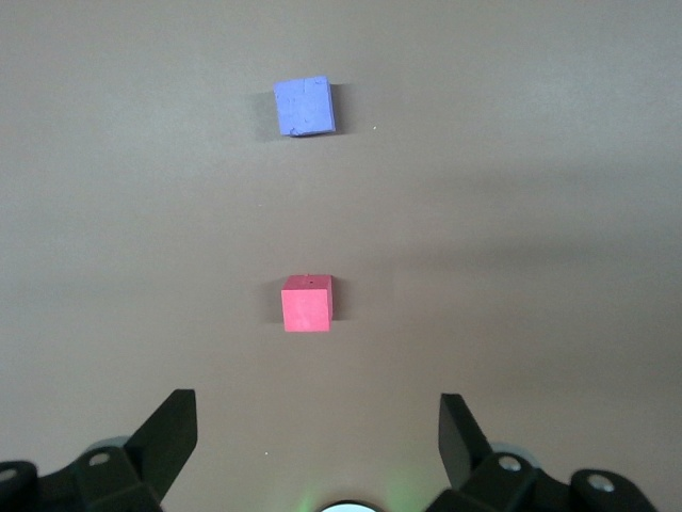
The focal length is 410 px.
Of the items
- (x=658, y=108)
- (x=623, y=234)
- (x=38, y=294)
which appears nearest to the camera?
(x=658, y=108)

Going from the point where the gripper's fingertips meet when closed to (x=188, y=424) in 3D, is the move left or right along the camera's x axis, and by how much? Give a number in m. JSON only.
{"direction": "left", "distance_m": 0.045}

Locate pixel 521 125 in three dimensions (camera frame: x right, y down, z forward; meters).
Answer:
(0.225, -0.171, 0.521)

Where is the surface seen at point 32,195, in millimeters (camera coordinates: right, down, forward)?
(-437, -91, 573)

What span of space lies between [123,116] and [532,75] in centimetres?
52.5

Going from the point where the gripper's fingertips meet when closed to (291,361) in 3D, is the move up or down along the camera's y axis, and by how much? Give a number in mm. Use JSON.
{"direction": "down", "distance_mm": 90}

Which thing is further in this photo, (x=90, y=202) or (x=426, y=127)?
(x=90, y=202)

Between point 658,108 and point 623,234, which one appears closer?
point 658,108

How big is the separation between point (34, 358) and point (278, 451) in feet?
1.35

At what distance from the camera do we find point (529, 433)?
0.64m

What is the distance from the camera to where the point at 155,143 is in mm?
546

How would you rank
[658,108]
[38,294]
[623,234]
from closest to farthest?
[658,108] → [623,234] → [38,294]

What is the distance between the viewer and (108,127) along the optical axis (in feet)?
1.78

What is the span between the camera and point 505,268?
1.878ft

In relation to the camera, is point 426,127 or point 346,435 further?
point 346,435

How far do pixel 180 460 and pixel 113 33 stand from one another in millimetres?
565

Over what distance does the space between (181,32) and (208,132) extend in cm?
12.2

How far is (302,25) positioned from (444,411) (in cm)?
50.1

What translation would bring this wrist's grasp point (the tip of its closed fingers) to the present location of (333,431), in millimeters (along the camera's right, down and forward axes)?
(-8, 210, 492)

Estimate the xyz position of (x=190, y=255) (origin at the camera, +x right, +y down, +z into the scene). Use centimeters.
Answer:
(-21.9, -0.7, 58.7)

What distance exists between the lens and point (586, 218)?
54.8 cm

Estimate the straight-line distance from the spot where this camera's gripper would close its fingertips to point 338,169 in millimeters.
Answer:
423

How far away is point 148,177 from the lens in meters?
0.56

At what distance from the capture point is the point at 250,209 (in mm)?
565

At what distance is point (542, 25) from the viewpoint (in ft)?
1.60

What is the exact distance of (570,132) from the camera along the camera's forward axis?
52.1cm

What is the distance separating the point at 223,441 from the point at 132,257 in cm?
32.7
